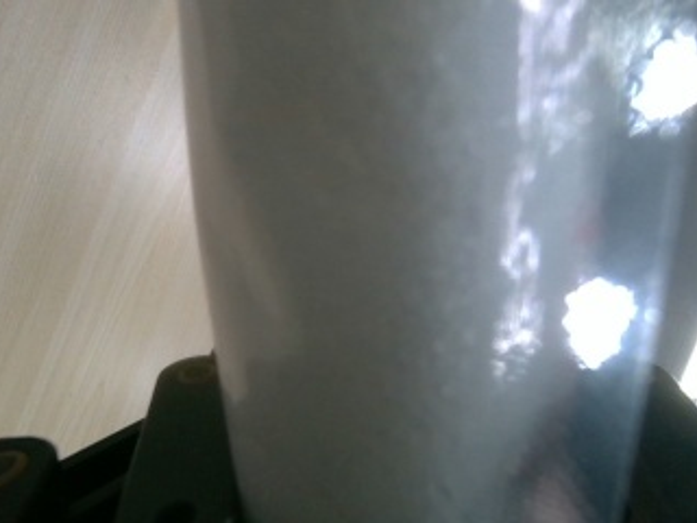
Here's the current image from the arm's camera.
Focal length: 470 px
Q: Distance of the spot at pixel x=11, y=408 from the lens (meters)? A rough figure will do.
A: 0.23 m
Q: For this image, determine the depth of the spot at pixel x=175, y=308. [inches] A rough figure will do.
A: 14 in
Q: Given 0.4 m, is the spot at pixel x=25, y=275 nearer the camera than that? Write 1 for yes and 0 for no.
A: 1
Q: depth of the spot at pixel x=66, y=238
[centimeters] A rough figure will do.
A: 22 cm
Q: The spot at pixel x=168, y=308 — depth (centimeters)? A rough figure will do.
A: 35 cm
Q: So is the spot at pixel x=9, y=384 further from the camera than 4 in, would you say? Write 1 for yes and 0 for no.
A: 1
